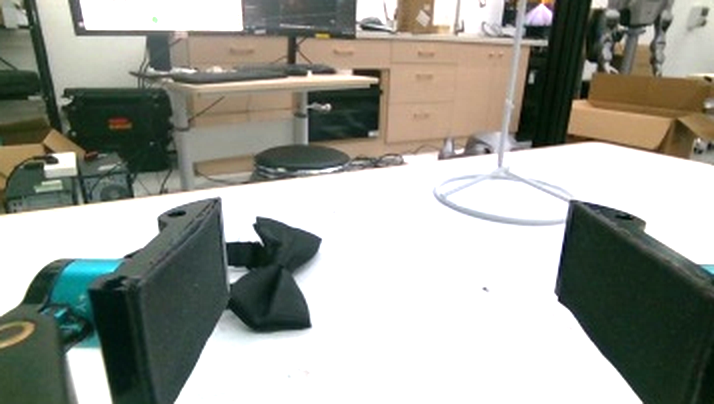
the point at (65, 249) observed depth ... 1.0 ft.
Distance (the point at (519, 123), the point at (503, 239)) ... 11.5 ft.
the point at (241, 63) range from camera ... 8.1 ft.
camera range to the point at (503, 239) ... 1.1 ft.
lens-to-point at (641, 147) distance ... 6.0 ft.
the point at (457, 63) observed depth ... 10.0 ft.
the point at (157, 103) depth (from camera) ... 8.1 ft.
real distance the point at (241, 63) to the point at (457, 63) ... 4.9 ft.
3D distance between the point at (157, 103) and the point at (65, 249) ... 8.0 ft.
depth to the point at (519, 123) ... 11.7 ft.
